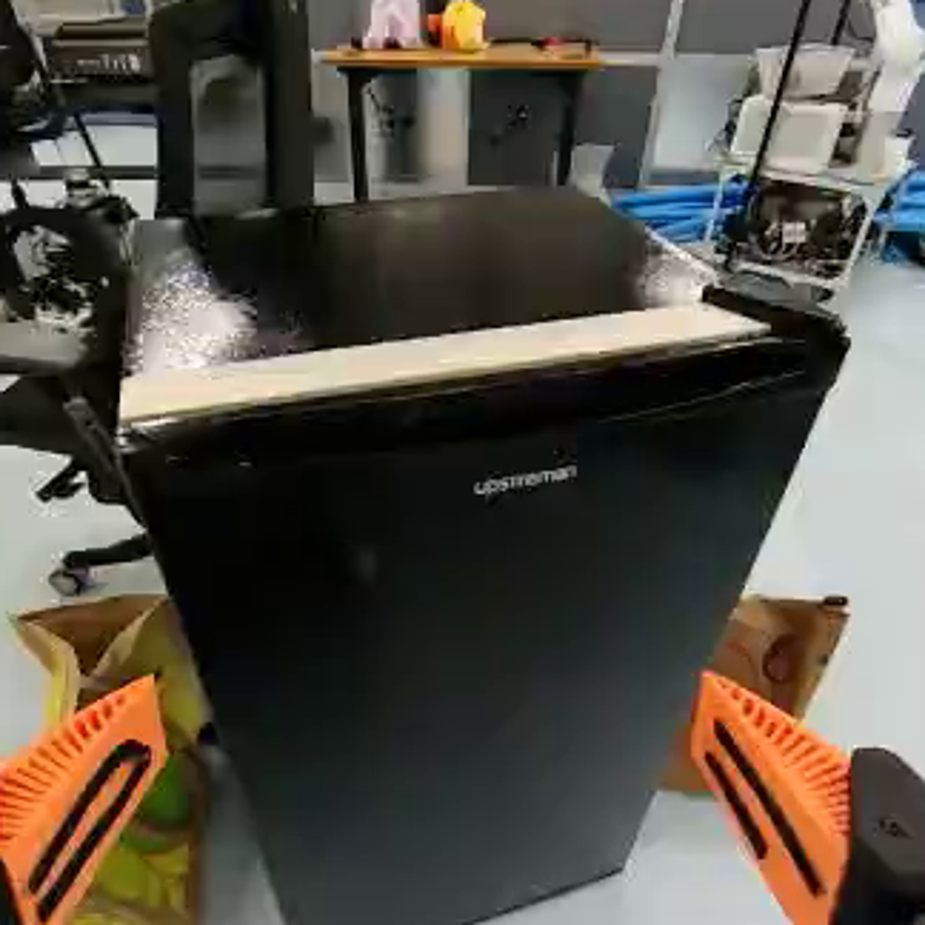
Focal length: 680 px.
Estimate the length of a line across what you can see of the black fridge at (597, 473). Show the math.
True size ~ 45.6 cm
Edges: (184, 616), (824, 395)
Size in the image = sqrt((824 - 184)**2 + (616 - 395)**2) = 677 px
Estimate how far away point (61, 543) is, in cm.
151.4
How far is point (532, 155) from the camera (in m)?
2.967
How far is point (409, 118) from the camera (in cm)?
312.9
